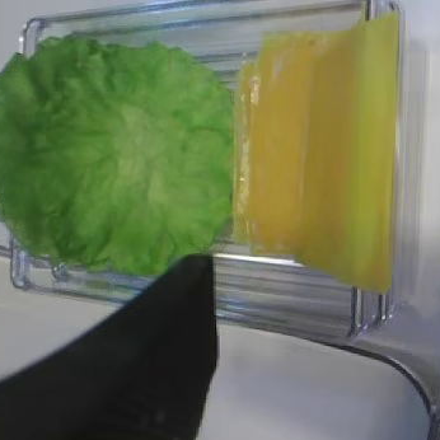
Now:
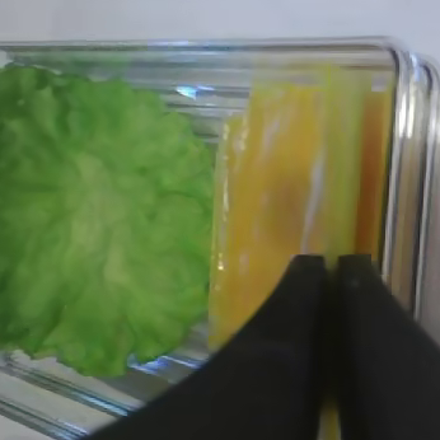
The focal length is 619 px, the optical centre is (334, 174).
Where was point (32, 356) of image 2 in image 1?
[88, 269]
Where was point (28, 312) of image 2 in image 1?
[85, 232]
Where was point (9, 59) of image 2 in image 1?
[68, 31]
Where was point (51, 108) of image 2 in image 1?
[101, 70]
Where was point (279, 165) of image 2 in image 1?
[285, 93]
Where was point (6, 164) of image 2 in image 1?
[67, 113]
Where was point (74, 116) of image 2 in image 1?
[118, 76]
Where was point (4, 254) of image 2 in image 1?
[66, 185]
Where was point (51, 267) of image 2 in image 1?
[103, 196]
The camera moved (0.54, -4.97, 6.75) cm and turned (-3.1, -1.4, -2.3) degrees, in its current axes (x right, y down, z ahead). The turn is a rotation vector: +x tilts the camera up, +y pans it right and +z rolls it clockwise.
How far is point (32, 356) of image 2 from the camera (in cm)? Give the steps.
In image 1: (88, 269)
Lens distortion: small
Without the rotation = (88, 269) rotated by (3.1, 1.4, 2.3) degrees = (104, 225)
Parallax in y = 225 − 356 = -131 px
Pixels from centre = 225 − 174 = 51 px
Depth = (focal length × move down − pixels from centre × move ahead) / parallax = (619 × (-4.97) − 51 × 6.75) / (-131) = (-3076.43 − 344.25) / (-131) = -3420.68 / (-131) = 26.1 cm
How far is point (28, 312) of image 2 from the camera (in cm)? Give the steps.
In image 1: (85, 232)
Lens distortion: small
Without the rotation = (85, 232) rotated by (3.1, 1.4, 2.3) degrees = (102, 188)
Parallax in y = 188 − 312 = -124 px
Pixels from centre = 188 − 174 = 14 px
Depth = (focal length × move down − pixels from centre × move ahead) / parallax = (619 × (-4.97) − 14 × 6.75) / (-124) = (-3076.43 − 94.5) / (-124) = -3170.93 / (-124) = 25.6 cm
